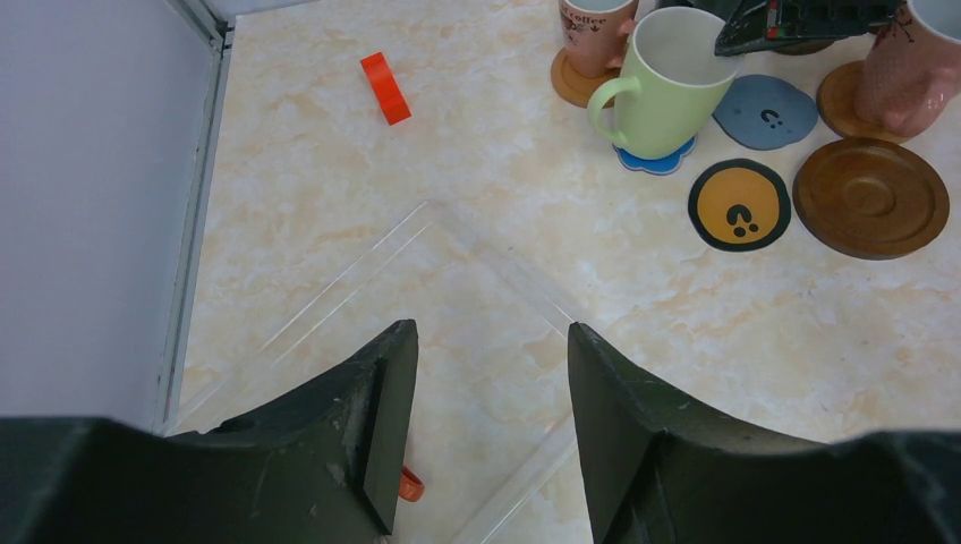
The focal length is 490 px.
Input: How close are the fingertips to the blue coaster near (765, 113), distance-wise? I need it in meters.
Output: 0.424 meters
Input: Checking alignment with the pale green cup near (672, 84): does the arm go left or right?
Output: right
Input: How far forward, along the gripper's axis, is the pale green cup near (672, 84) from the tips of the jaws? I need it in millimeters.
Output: 242 millimeters
